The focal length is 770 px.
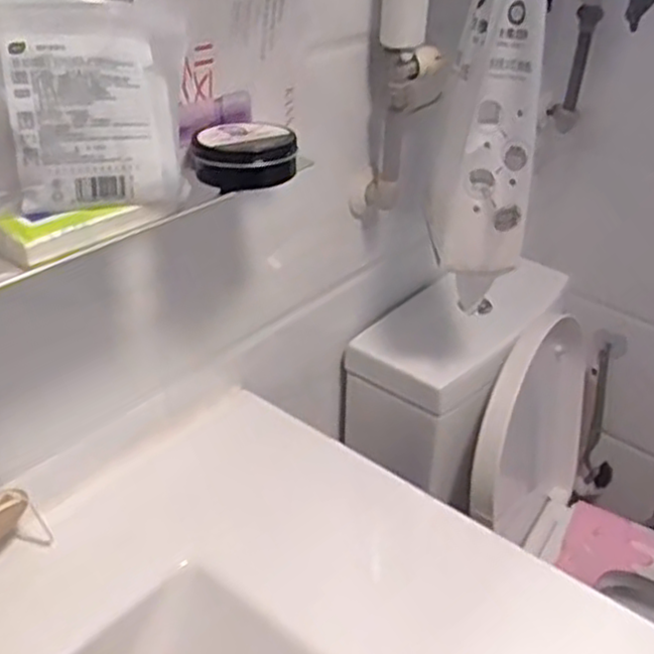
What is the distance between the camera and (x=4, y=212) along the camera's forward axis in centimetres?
50.7

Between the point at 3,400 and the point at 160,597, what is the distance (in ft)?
0.72

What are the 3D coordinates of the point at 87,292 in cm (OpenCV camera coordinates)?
(-21.3, -3.1, 70.5)

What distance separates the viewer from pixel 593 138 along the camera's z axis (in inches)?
57.39

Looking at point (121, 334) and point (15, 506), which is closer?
point (15, 506)

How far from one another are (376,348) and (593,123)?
739 millimetres

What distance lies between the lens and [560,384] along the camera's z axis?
1282 millimetres

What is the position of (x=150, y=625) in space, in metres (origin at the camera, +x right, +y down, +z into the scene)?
(-0.145, 0.247, 0.665)

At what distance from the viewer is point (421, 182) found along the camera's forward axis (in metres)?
1.00

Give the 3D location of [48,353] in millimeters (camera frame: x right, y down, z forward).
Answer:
(-248, 23, 713)

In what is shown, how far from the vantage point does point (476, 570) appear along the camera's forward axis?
74.1 cm

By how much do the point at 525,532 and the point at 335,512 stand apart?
27.92 inches

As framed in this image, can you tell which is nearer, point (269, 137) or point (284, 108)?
point (269, 137)

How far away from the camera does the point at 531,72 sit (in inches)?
28.67

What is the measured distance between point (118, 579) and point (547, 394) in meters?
0.77

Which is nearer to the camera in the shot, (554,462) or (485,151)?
(485,151)

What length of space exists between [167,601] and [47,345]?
0.25 metres

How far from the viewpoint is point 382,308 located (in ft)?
3.49

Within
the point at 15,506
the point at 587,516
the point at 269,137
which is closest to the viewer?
the point at 269,137

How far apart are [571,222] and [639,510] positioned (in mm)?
707

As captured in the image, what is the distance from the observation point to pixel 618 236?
1.50m

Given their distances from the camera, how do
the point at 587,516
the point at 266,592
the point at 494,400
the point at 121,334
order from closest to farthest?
the point at 121,334 → the point at 266,592 → the point at 494,400 → the point at 587,516

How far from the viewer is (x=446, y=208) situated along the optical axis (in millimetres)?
820
